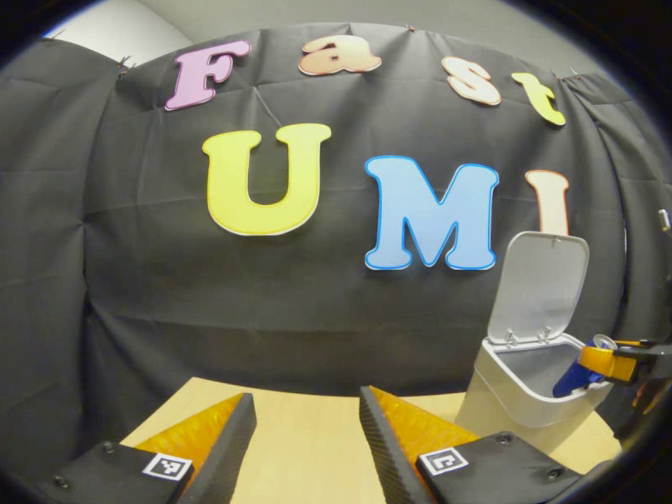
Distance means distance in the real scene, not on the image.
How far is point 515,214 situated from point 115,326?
57.63 inches

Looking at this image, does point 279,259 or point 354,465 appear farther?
point 279,259

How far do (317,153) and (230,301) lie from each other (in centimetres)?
53.8

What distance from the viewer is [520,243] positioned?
0.36 meters

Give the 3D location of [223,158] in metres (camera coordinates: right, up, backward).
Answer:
(-0.319, 0.321, -0.694)

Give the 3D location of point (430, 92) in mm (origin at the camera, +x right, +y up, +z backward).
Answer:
(336, 605, -704)

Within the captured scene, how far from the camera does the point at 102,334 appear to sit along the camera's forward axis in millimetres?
695

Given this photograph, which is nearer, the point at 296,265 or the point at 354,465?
the point at 354,465

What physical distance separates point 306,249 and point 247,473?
63.0cm

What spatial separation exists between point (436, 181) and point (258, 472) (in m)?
0.91

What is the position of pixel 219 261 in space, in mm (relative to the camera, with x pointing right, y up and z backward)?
(-329, -28, -704)

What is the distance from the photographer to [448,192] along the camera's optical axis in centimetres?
70.8

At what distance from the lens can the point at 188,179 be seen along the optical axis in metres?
0.70

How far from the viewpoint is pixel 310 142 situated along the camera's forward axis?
702 mm

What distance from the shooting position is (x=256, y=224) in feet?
2.29

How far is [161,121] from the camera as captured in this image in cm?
69.3

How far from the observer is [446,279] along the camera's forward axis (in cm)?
71.3

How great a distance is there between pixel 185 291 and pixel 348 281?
49.0cm

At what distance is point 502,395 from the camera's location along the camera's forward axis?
0.875ft

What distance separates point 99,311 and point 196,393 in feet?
1.85

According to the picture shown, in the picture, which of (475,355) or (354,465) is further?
(475,355)
